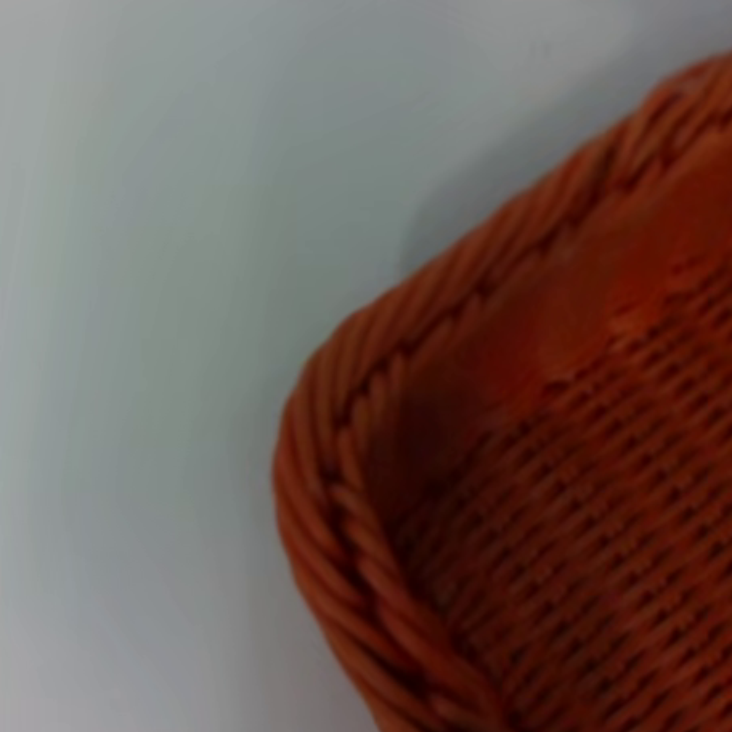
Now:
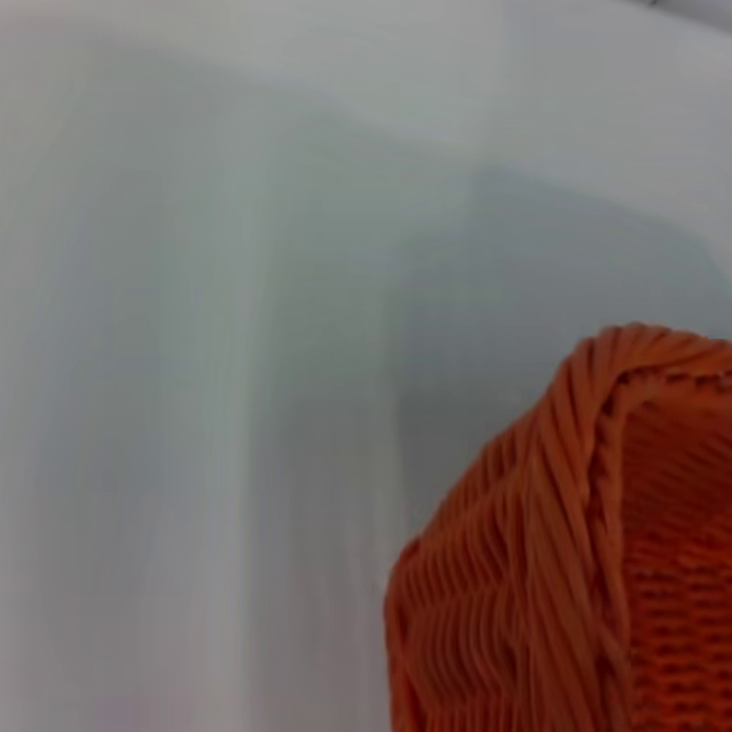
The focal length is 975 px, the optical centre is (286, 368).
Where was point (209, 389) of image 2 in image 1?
[466, 127]
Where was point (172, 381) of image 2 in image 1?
[422, 114]
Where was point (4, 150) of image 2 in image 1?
out of view
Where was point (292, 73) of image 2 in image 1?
out of view
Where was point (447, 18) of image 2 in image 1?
out of view
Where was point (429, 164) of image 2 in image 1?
out of view
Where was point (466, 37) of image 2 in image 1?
out of view
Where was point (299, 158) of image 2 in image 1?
out of view
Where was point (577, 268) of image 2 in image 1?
out of view
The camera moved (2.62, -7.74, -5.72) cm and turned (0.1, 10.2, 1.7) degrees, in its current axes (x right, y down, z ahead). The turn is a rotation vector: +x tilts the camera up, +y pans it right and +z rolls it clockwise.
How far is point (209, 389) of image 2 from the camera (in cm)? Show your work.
Match in image 1: (466, 127)
Lens distortion: small
Corrected for the turn = (466, 127) rotated by (-0.1, -10.2, -1.7) degrees = (283, 130)
Disparity in y = 130 − 389 = -259 px
Pixels from centre = 130 − 368 = -238 px
Depth = (focal length × move down − pixels from centre × move ahead) / disparity = (975 × (-7.74) − (-238) × (-5.72)) / (-259) = (-7546.5 − 1361.36) / (-259) = -8907.86 / (-259) = 34.4 cm
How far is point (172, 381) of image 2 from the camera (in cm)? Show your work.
Match in image 1: (422, 114)
Lens distortion: small
Corrected for the turn = (422, 114) rotated by (-0.1, -10.2, -1.7) degrees = (240, 117)
Disparity in y = 117 − 381 = -264 px
Pixels from centre = 117 − 368 = -251 px
Depth = (focal length × move down − pixels from centre × move ahead) / disparity = (975 × (-7.74) − (-251) × (-5.72)) / (-264) = (-7546.5 − 1435.72) / (-264) = -8982.22 / (-264) = 34.0 cm
